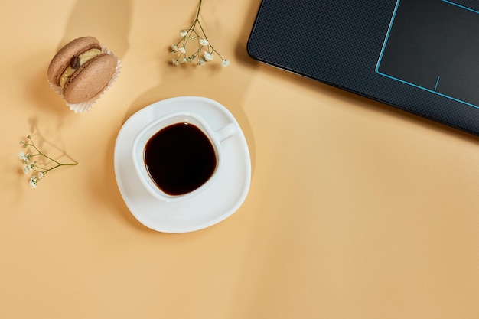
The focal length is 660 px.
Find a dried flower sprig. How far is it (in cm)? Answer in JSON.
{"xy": [35, 163], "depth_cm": 60.2}
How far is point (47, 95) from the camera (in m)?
0.609
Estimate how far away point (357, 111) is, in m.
0.622
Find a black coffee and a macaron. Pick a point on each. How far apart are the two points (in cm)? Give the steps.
Black coffee: at (180, 158), depth ≈ 58.5 cm
Macaron: at (82, 69), depth ≈ 56.1 cm
Difference across the image ≈ 11.0 cm
Depth difference = 58.5 - 56.1 = 2.4 cm
Distance = √(difference across the image² + depth difference²) = √(11.0² + 2.4²) = 11.3 cm
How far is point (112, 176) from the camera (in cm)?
60.6
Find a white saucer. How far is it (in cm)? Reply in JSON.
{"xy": [206, 199], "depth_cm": 59.8}
